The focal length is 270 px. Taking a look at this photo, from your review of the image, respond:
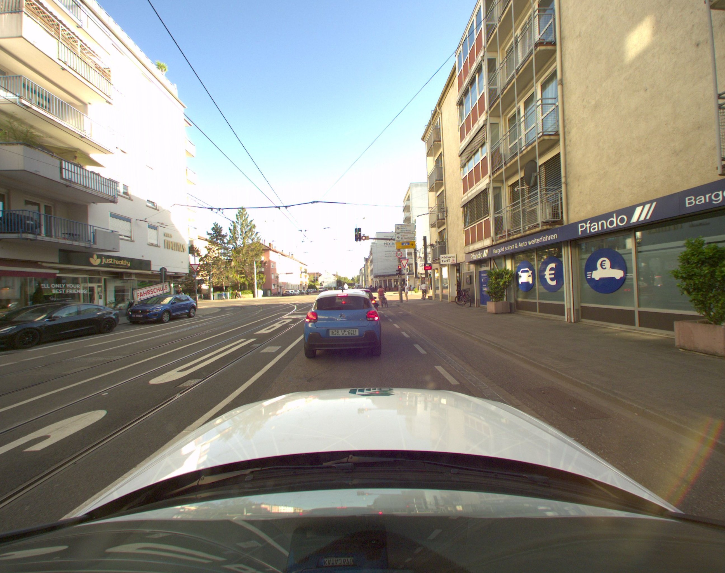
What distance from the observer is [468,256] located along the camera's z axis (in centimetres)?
1448

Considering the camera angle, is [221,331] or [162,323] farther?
[162,323]

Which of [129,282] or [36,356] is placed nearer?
[36,356]

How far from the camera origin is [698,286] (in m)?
4.55

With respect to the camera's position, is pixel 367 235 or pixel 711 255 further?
pixel 367 235

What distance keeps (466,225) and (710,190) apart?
9724mm

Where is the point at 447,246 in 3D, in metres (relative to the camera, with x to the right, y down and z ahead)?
(5.57, -2.66, 18.94)

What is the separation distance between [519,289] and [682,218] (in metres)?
5.89

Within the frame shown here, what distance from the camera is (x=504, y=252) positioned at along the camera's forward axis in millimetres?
10960

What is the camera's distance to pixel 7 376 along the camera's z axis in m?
5.35

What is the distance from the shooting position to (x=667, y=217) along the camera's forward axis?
5369mm

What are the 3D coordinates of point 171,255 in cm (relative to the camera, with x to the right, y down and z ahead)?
(-1594, -235, 2202)

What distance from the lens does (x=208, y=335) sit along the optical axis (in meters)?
9.65

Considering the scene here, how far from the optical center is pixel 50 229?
14659 mm

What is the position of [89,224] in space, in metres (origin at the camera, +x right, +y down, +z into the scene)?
(-15.72, -3.37, 15.36)

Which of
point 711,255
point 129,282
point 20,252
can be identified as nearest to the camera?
point 711,255

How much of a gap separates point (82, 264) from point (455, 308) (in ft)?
66.9

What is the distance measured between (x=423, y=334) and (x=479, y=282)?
749 centimetres

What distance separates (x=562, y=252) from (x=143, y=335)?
49.6 feet

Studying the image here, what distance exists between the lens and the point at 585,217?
302 inches

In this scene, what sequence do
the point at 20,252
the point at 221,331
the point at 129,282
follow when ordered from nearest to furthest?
the point at 221,331
the point at 20,252
the point at 129,282

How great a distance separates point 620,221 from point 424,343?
17.4 ft

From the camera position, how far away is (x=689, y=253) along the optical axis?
459 cm
